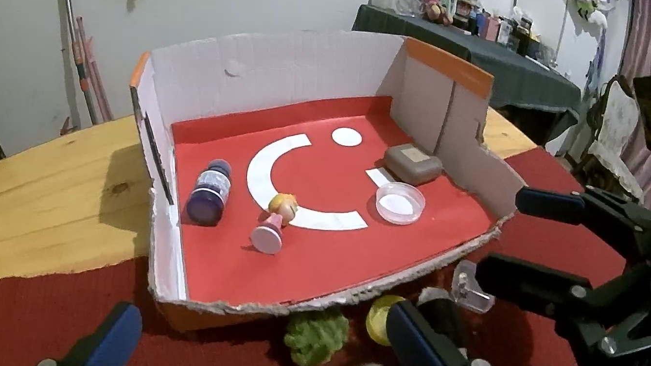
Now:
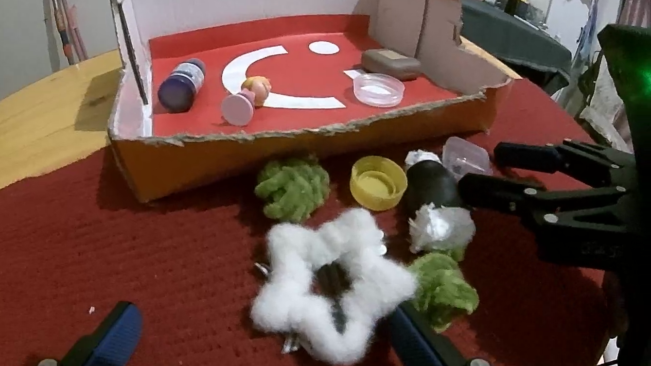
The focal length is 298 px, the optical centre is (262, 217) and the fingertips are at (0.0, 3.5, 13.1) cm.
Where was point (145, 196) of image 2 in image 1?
[182, 328]
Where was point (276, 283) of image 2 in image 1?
out of view
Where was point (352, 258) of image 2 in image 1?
out of view
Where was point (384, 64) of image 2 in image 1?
[407, 168]
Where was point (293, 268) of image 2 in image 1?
out of view
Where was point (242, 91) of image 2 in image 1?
[270, 218]
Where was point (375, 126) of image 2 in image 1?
[394, 284]
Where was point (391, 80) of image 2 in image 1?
[413, 191]
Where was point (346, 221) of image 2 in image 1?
out of view
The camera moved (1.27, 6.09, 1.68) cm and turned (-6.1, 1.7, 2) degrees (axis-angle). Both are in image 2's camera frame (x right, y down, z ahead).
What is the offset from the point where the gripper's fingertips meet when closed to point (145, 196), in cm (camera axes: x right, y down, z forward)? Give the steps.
In image 1: (182, 328)
Lens distortion: too large to triangulate
Depth ≈ 14.7 cm
Right of the camera ≈ -6.1 cm
Down from the camera ≈ -1.1 cm
From the fingertips = (right, down, depth) - fingertips = (-6.1, -1.1, 14.7) - (0.0, 3.5, 13.1) = (-6.1, -4.6, 1.6) cm
Between the fingers? no
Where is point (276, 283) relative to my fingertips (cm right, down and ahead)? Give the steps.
In image 1: out of view, so can't triangulate
Depth ≈ 11.4 cm
Right of the camera = (x - centre x) × depth / focal length = (276 - 262) × 11.4 / 298 = 0.5 cm
Down from the camera = (y - centre y) × depth / focal length = (283 - 217) × 11.4 / 298 = 2.5 cm
From the fingertips = (right, down, depth) - fingertips = (0.5, 2.5, 11.4) - (0.0, 3.5, 13.1) = (0.5, -1.0, -1.7) cm
Between the fingers? maybe
